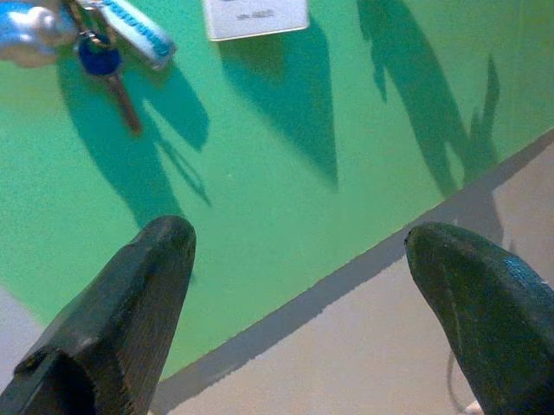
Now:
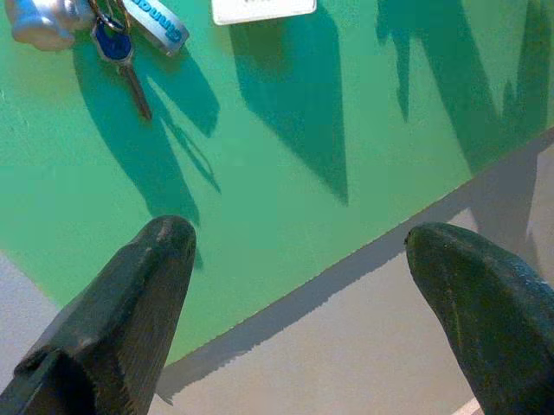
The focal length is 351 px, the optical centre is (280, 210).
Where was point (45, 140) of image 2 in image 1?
[29, 157]
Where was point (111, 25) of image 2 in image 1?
[95, 40]
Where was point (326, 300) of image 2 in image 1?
[320, 312]
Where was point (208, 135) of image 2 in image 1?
[198, 150]
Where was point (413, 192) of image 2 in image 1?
[407, 203]
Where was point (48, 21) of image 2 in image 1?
[28, 38]
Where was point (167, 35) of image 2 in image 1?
[154, 49]
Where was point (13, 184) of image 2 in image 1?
out of view
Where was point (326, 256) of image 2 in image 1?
[320, 268]
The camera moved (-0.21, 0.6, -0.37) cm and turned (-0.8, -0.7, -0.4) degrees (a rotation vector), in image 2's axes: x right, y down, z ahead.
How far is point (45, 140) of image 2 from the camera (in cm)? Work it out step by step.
Match in image 1: (29, 157)
Lens distortion: small
With the camera's turn undone = (29, 157) rotated by (0.8, 0.7, 0.4) degrees = (35, 151)
Disparity in y = 151 - 140 = 11 px
Pixels from centre = 151 - 210 = -59 px
Depth = (focal length · move down - pixels from centre · move ahead) / disparity = (351 · 0.6 - (-59) · (-0.37)) / 11 = (210.6 - 21.83) / 11 = 188.77 / 11 = 17.2 cm
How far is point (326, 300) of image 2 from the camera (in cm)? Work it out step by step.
Match in image 1: (320, 312)
Lens distortion: small
With the camera's turn undone = (320, 312) rotated by (0.8, 0.7, 0.4) degrees = (323, 307)
Disparity in y = 307 - 300 = 7 px, too small to triangulate
Estimated depth ≈ 34.8 cm
